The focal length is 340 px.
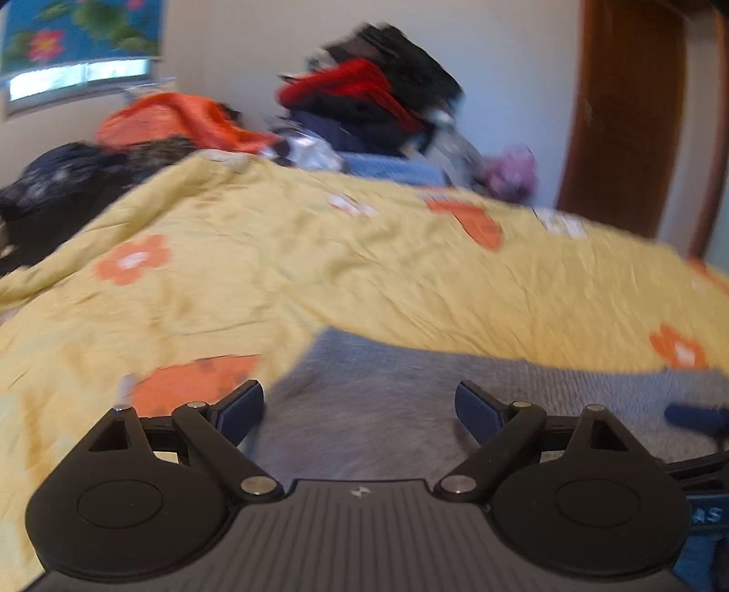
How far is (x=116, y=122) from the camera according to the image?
2.055 feet

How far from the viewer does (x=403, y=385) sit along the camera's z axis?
177 millimetres

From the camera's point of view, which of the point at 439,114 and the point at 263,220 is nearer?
the point at 263,220

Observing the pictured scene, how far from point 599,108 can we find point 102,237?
8.024 ft

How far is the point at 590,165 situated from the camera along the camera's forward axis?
1.689 meters

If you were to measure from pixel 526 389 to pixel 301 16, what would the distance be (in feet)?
8.300

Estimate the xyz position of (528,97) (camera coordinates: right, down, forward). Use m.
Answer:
(1.055, -1.279, 1.643)

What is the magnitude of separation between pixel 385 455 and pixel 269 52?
2.583 metres

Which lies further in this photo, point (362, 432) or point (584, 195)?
point (584, 195)

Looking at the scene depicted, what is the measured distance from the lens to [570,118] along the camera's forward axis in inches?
63.80

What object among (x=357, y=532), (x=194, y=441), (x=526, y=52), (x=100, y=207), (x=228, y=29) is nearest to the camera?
(x=357, y=532)

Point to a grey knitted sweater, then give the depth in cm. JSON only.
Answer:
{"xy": [410, 401], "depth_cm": 16.7}

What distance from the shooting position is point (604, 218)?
5.966ft

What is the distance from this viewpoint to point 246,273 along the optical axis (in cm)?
27.5

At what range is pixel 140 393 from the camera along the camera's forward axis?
0.161m

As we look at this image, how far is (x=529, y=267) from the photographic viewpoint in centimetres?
33.3

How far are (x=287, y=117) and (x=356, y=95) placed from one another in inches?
16.53

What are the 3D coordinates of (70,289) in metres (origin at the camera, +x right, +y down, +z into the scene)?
(-0.275, -0.013, 0.238)
